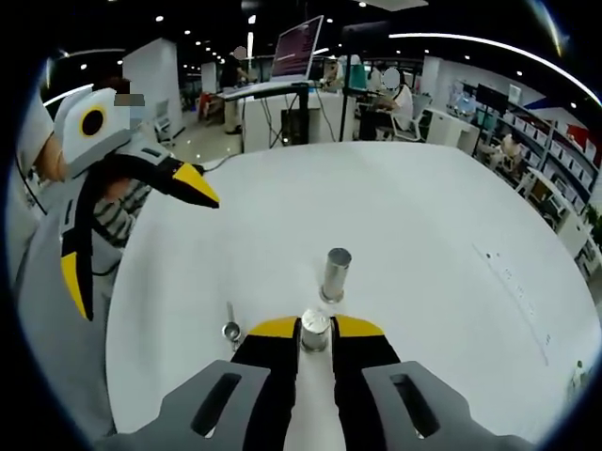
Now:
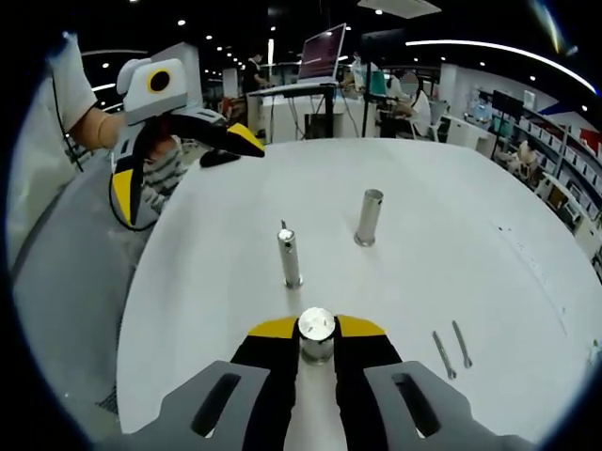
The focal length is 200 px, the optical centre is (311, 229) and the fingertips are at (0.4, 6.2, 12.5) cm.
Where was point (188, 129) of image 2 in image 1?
[135, 170]
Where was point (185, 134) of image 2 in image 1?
[134, 175]
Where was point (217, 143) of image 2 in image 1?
[166, 188]
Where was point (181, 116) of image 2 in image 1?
[125, 156]
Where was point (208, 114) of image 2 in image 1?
[154, 151]
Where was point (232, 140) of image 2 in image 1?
[180, 187]
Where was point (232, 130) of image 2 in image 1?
[178, 176]
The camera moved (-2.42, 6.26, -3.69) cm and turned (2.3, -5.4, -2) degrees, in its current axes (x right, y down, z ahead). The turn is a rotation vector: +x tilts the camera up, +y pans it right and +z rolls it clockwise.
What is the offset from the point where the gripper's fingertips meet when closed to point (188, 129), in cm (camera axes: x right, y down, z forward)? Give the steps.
In image 1: (135, 170)
Lens distortion: too large to triangulate
Estimated depth ≈ 18.6 cm
Right of the camera ≈ -14.9 cm
Down from the camera ≈ -12.2 cm
Offset = (right, down, depth) - fingertips = (-14.9, -12.2, 18.6) - (0.4, 6.2, 12.5) = (-15.3, -18.4, 6.1) cm
Between the fingers? no
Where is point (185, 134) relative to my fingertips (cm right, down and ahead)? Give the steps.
In image 1: (134, 175)
Lens distortion: too large to triangulate
Estimated depth ≈ 19.1 cm
Right of the camera ≈ -15.6 cm
Down from the camera ≈ -11.8 cm
Offset = (right, down, depth) - fingertips = (-15.6, -11.8, 19.1) - (0.4, 6.2, 12.5) = (-16.0, -18.0, 6.6) cm
Between the fingers? no
